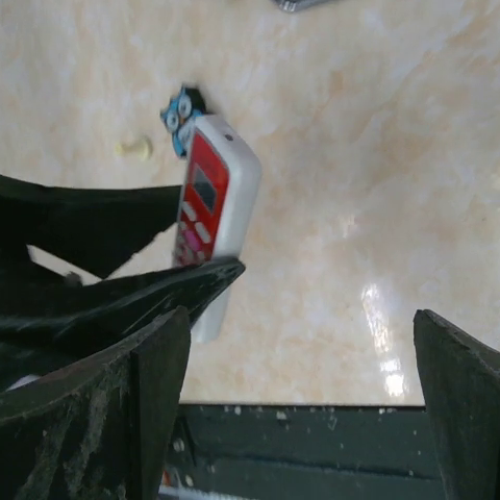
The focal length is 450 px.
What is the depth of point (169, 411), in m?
0.124
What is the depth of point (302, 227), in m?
0.411
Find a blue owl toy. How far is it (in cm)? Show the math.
Pixel: (184, 108)
Edge pixels: (172, 137), (196, 88)
Apparent size = sqrt((196 - 172)^2 + (137 - 88)^2) = 55 px
Actual size ≈ 5.4 cm
Depth = focal length * actual size / apparent size = 450 * 5.4 / 55 = 44.2 cm
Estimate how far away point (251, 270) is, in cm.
45.6
